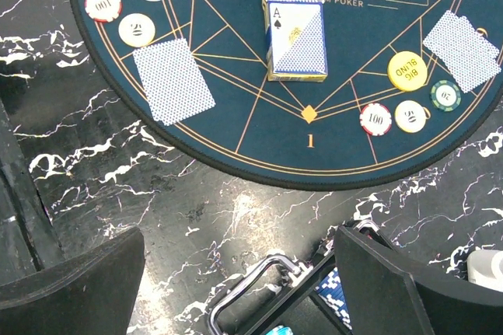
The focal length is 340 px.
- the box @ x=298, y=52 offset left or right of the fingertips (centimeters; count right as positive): +6.6
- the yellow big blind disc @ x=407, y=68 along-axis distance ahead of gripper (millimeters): 298
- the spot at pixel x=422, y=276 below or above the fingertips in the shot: below
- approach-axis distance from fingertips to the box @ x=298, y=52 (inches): 11.2
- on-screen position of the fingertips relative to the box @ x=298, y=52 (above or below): below
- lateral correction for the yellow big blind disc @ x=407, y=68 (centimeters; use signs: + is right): +20.8
